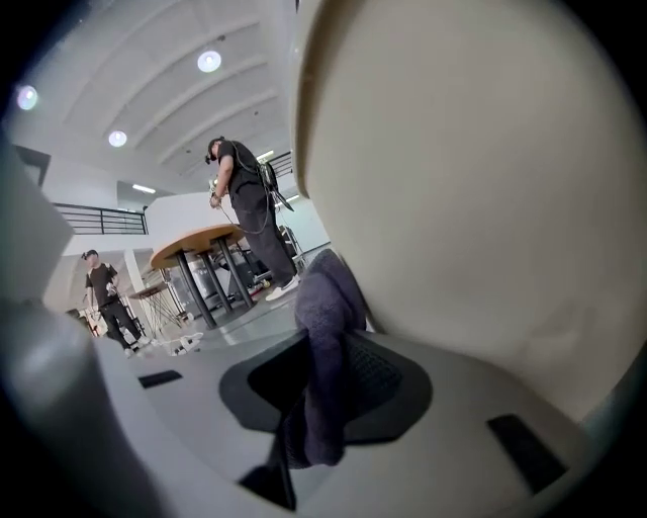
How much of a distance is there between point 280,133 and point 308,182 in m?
7.85

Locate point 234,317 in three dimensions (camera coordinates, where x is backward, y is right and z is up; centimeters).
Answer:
(-117.0, -79.5, -55.4)

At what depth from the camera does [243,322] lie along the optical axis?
965 millimetres

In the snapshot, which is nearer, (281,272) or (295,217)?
(281,272)

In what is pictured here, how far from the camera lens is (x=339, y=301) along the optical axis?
0.11 meters

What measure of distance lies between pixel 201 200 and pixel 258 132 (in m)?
4.07

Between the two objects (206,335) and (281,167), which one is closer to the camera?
(206,335)

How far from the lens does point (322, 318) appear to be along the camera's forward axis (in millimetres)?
103

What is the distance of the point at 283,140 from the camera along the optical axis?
6.07 metres

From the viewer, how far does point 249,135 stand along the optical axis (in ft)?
16.11

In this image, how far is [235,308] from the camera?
153.7 centimetres

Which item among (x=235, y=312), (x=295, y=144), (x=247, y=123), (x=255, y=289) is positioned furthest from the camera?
(x=247, y=123)

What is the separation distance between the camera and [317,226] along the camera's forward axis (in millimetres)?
5885

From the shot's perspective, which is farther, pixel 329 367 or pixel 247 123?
pixel 247 123

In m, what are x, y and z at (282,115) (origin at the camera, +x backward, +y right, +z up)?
(-4.678, -1.658, 5.482)

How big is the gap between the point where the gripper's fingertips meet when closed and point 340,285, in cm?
3.6

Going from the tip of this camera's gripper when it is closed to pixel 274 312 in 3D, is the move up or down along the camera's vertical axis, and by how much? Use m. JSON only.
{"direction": "down", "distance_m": 0.327}

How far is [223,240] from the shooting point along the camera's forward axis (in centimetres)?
129.0

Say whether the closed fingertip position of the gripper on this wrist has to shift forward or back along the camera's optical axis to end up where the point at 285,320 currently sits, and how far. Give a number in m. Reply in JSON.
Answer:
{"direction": "forward", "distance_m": 0.645}

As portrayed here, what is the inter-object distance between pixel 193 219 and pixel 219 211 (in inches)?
32.68

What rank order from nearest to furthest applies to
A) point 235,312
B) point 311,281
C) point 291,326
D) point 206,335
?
point 311,281
point 291,326
point 206,335
point 235,312

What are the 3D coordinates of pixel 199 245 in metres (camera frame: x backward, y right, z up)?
(-1.134, -1.111, 0.080)

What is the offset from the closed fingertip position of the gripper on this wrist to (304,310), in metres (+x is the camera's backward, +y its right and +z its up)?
(-0.001, -0.007, 0.012)

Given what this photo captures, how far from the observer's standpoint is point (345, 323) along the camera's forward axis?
0.11 meters

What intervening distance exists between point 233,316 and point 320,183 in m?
1.53

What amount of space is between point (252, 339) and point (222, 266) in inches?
60.27

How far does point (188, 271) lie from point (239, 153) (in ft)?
3.63
